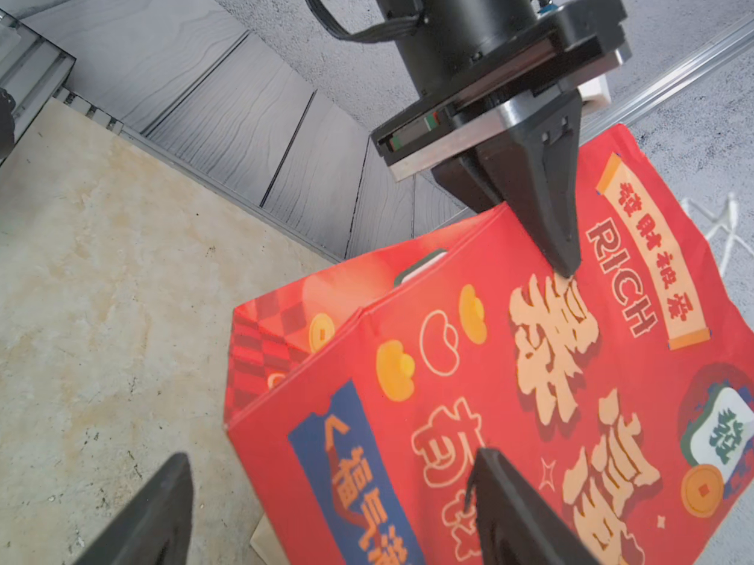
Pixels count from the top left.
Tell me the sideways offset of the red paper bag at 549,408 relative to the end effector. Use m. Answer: 0.081 meters to the right
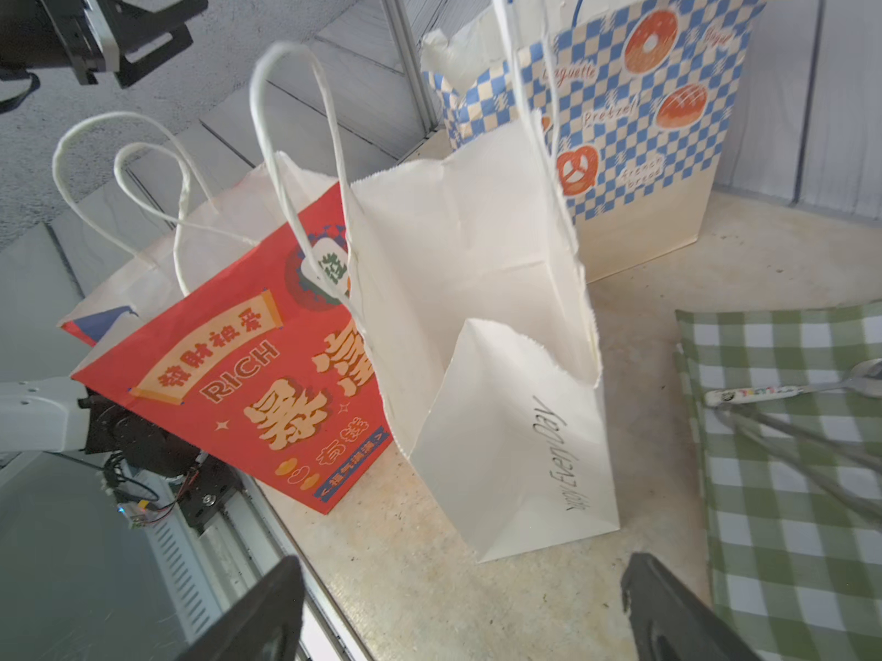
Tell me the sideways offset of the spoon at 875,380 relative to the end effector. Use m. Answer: 0.357 meters to the right
